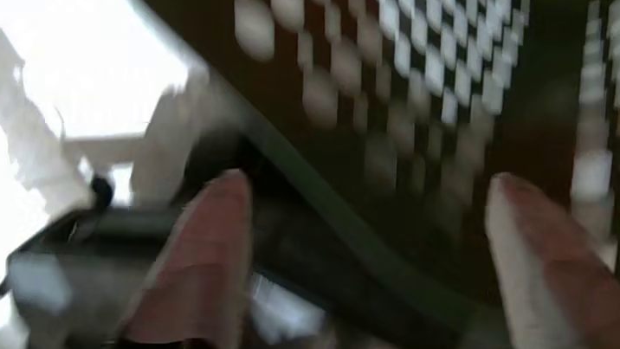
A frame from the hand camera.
**Which has the lower depth value, pixel (333,67) or pixel (435,46)? Answer in JSON.**
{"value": "pixel (333,67)"}

**Which one's nearer, pixel (584,5) or pixel (471,151)? Answer in JSON.**
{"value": "pixel (471,151)"}

**Is pixel (377,318) in front of pixel (8,163), as seen from the camera? Answer in JSON.**
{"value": true}

**What's the depth of pixel (591,2) in this frame? (in centimetres) Answer in JSON.**
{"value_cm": 41.6}

**Roughly how far is pixel (435,46) from pixel (591,2) in the actual scene? (in centimetres) Answer in JSON.**
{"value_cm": 17.7}

**Please determine how far apart pixel (8,163) and pixel (333,67) are. (in centimetres) Answer in JSON.**
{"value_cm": 72.7}

**Work out how far pixel (377,318) is from pixel (584,5). (in centimetres) Answer in JSON.**
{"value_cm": 27.3}

